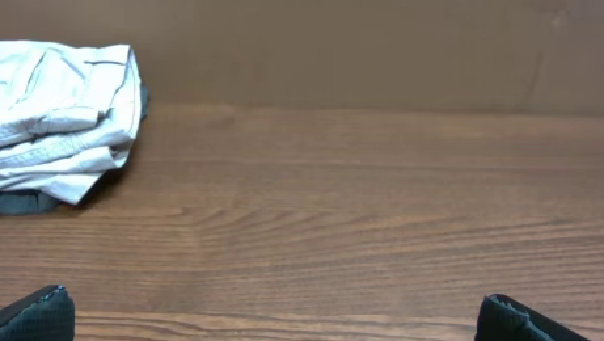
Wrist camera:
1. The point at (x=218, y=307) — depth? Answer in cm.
approx. 30.2 cm
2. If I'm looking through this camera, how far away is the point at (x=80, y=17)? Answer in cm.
approx. 53.5 cm
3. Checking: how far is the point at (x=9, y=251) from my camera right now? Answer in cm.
approx. 33.1 cm
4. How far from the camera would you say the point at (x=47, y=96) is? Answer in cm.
approx. 41.7 cm
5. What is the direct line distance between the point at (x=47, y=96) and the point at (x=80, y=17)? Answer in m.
approx. 0.174 m
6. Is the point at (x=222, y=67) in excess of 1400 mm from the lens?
no
